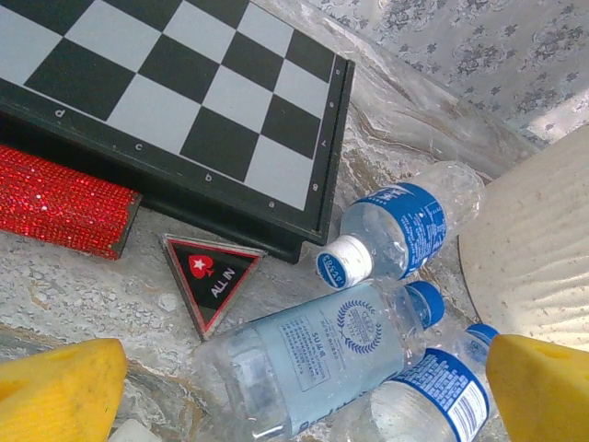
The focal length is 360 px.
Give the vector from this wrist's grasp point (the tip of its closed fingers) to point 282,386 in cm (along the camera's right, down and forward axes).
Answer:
(-0.9, 4.0, 7.0)

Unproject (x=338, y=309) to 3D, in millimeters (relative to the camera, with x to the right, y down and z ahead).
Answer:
(21, 47, 192)

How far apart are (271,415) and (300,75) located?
228 millimetres

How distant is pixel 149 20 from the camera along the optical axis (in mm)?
226

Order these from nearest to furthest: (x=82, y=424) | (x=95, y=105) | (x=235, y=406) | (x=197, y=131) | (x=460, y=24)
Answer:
1. (x=82, y=424)
2. (x=235, y=406)
3. (x=95, y=105)
4. (x=197, y=131)
5. (x=460, y=24)

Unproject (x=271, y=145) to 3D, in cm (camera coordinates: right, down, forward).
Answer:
(-1.8, -4.9, 23.3)

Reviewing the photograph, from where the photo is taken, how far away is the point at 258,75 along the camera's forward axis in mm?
252

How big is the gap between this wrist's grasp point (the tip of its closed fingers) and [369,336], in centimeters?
11.0

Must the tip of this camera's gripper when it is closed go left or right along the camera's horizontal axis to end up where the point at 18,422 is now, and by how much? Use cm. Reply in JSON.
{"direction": "left", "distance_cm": 4.9}

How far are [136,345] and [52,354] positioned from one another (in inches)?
4.78

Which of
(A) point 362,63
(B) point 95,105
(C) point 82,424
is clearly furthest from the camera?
(A) point 362,63

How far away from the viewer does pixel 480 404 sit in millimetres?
210

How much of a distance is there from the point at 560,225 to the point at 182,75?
28.3 cm

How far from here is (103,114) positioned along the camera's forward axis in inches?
7.42

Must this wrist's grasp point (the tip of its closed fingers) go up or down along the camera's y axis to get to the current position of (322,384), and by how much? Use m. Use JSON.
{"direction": "down", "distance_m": 0.042}

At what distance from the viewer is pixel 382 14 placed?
42.0cm

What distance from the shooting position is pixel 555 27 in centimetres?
40.8

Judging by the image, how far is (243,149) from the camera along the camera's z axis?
0.222 metres

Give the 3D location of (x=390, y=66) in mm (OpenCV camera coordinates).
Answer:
(106, -179, 415)

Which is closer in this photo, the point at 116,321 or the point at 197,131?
the point at 116,321

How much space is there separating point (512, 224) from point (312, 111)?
0.628 ft

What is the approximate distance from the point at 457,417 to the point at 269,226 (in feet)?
0.488

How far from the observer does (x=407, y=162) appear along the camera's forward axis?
36.0 centimetres

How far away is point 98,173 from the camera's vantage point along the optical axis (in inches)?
7.53

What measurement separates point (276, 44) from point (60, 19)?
14.0cm

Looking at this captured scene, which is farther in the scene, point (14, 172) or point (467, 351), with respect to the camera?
point (467, 351)

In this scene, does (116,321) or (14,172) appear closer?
(14,172)
